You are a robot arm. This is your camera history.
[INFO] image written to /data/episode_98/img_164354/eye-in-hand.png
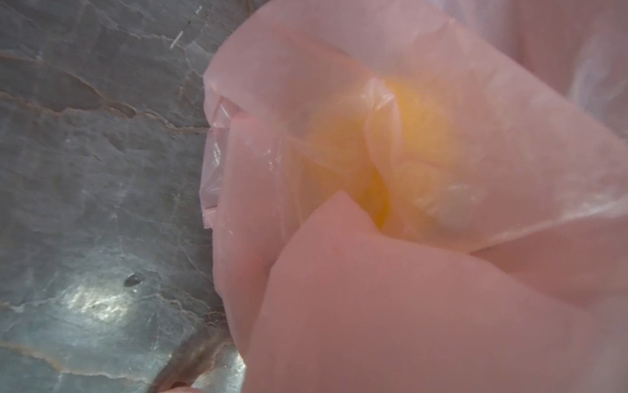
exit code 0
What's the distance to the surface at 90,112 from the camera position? 10.4 cm
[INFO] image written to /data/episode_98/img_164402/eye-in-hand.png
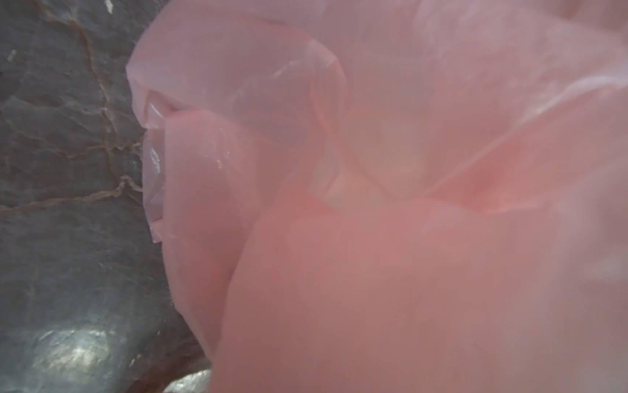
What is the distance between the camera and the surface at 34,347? 9.0 cm
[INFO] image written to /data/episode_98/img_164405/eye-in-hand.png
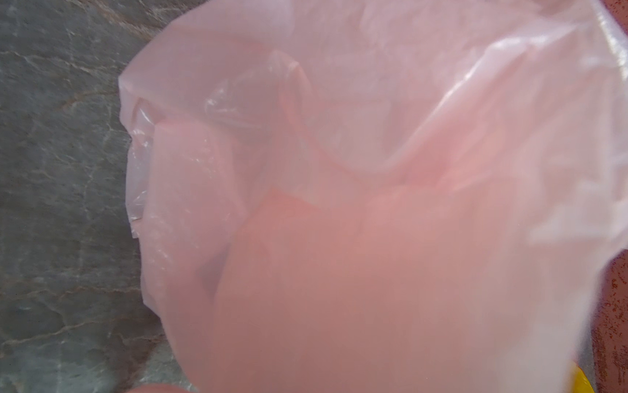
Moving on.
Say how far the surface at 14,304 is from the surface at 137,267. 4.5 cm
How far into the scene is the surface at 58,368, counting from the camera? 10.2 cm
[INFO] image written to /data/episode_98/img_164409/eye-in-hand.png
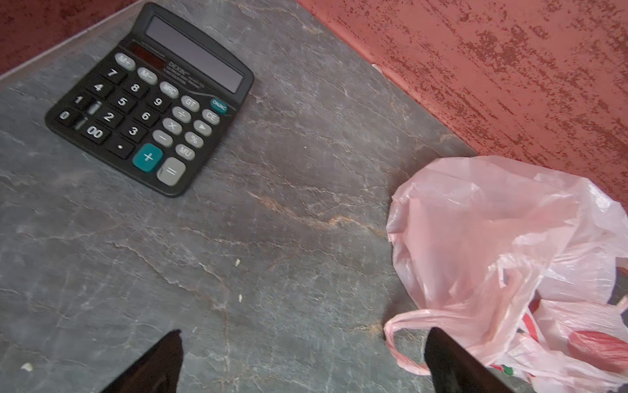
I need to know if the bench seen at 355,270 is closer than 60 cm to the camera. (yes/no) yes
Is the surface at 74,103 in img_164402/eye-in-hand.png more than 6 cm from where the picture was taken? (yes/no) yes
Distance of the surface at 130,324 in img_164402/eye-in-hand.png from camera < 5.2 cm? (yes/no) no
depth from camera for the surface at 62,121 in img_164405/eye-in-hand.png 11.7 cm
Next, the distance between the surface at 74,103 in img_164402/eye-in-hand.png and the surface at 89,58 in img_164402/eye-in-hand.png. 1.9 cm
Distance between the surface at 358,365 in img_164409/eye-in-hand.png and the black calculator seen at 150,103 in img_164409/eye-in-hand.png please 30.0 cm
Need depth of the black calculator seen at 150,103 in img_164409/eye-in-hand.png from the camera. 21.8 cm
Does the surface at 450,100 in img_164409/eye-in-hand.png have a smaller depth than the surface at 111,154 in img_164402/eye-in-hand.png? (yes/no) no
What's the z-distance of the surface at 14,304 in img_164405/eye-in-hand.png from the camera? 9.8 cm
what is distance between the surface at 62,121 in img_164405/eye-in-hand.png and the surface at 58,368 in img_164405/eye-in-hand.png 10.7 cm
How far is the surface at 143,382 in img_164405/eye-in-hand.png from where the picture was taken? 11.7 cm
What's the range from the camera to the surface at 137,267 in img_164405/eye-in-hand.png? 12.4 cm
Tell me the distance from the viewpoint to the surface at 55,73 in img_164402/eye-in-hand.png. 9.7 cm
